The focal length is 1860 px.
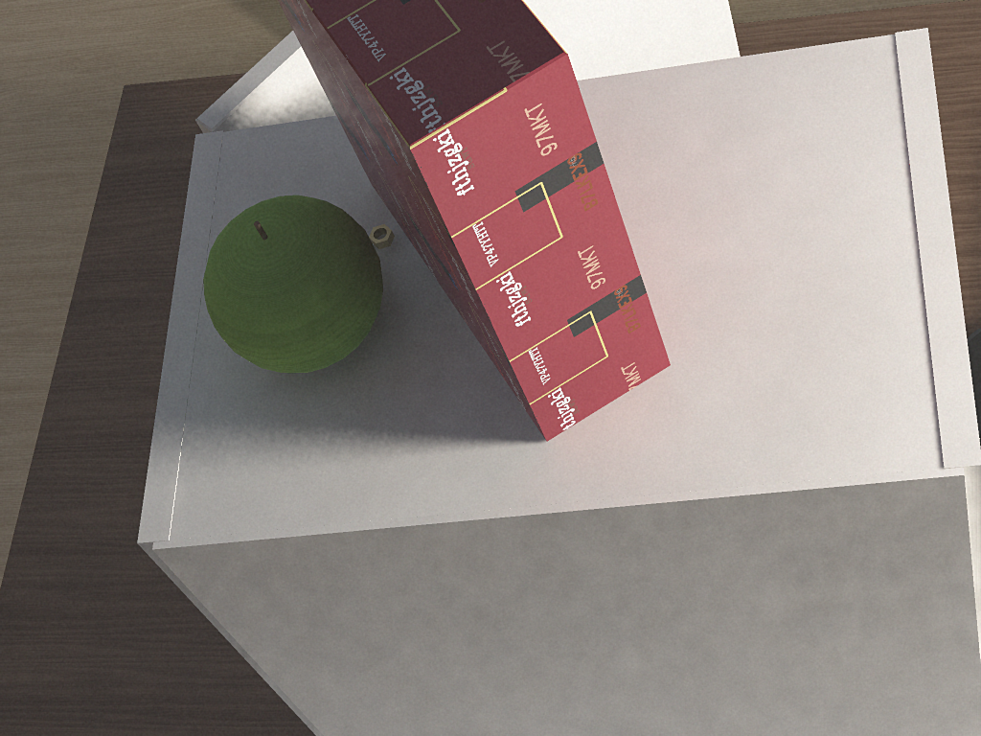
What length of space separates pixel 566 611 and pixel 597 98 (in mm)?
239

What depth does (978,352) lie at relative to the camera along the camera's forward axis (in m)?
1.374

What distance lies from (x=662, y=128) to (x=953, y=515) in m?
0.223

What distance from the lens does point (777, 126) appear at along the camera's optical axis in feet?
2.733

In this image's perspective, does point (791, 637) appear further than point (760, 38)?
No

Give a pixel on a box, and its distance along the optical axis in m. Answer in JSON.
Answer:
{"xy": [493, 187], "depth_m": 0.646}

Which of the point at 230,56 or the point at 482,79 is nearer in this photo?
the point at 482,79

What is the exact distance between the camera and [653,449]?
763mm

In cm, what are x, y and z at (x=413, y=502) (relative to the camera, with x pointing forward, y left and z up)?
(77.9, 3.2, -5.6)

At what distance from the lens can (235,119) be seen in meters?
0.927

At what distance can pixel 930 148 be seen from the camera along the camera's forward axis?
2.642 feet

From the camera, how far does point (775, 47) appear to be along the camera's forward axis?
169.2 centimetres

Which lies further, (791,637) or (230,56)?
(230,56)

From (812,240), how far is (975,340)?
0.605 meters

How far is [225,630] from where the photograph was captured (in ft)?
2.887

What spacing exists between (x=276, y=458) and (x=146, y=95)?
1.131 meters

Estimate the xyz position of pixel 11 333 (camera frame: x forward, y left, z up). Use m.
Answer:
(2.723, 0.703, 0.050)

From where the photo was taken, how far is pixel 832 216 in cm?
80.0
